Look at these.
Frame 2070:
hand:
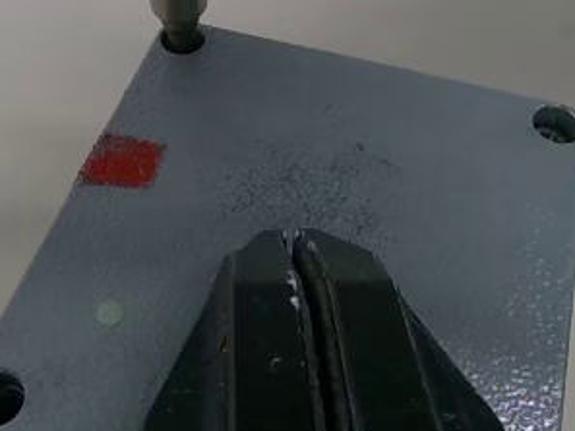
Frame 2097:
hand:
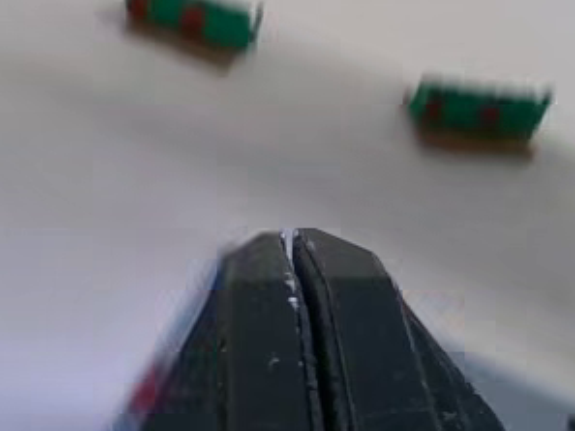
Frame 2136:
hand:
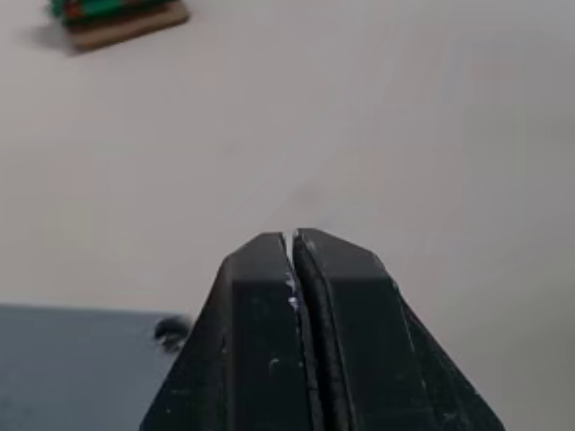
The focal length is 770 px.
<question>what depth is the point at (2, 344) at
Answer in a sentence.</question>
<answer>Judging by eye, the point at (2, 344) is 4.9 inches from the camera.</answer>
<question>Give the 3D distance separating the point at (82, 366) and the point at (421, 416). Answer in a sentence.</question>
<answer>The vector from the point at (82, 366) to the point at (421, 416) has a length of 3.0 inches.</answer>
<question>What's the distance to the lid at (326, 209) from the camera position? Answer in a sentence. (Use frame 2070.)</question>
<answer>Seen from the camera, the lid at (326, 209) lies at a depth of 4.3 inches.</answer>
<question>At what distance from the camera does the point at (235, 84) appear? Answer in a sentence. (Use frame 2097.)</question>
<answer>The distance from the camera to the point at (235, 84) is 10.6 inches.</answer>
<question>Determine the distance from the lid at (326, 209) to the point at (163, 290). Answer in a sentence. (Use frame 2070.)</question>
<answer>Between the lid at (326, 209) and the point at (163, 290), the distance is 1.0 inches.</answer>
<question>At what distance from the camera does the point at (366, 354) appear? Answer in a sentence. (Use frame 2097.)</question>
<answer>From where the picture was taken, the point at (366, 354) is about 2.7 inches away.</answer>
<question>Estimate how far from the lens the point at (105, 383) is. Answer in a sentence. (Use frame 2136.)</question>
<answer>The camera is separated from the point at (105, 383) by 4.9 inches.</answer>
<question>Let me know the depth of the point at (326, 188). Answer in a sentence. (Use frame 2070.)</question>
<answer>Relative to the camera, the point at (326, 188) sits at a depth of 4.3 inches.</answer>
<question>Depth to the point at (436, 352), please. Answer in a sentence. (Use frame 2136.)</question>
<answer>From the lens, the point at (436, 352) is about 2.9 inches away.</answer>
